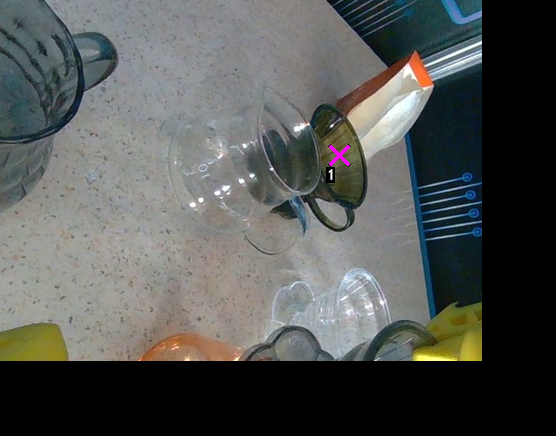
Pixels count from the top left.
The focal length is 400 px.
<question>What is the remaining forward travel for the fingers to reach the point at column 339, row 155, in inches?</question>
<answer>13.5 inches or so.</answer>
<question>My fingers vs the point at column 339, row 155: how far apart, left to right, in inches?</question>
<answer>My estimate is 3.3 inches to the right.</answer>
